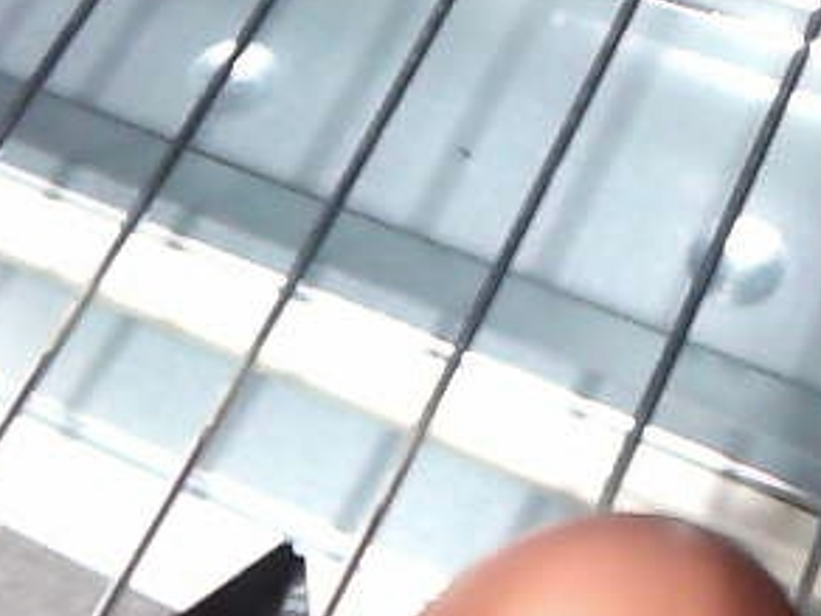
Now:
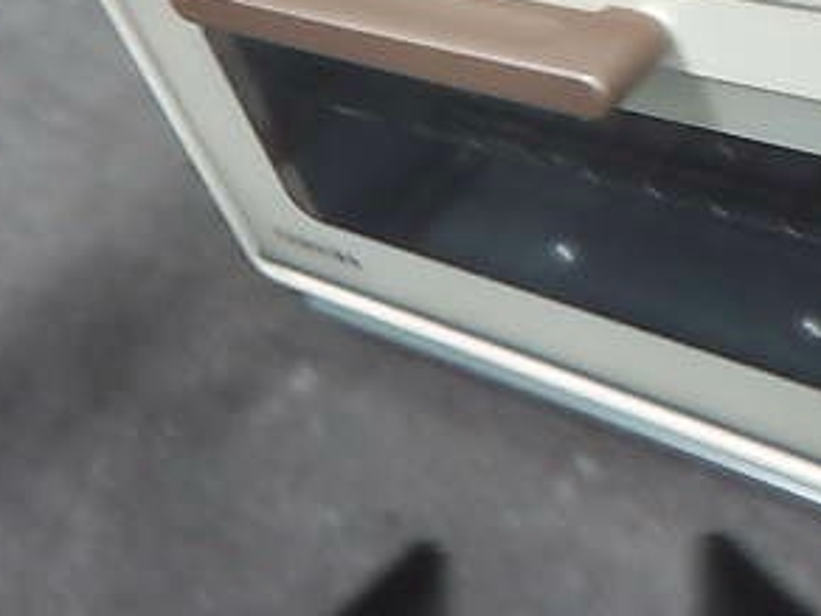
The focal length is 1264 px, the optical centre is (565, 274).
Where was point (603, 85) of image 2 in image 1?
out of view
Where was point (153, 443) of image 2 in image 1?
out of view
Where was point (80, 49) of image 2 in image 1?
out of view
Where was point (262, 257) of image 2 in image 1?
out of view
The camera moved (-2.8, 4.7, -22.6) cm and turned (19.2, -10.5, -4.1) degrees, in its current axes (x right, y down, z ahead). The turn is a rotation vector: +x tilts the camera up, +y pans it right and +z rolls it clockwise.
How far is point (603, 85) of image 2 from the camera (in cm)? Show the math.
Match in image 1: out of view, so can't triangulate
Depth by eye ≈ 26.0 cm
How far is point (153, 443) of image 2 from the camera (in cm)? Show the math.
Match in image 1: out of view, so can't triangulate
Depth by eye ≈ 47.9 cm
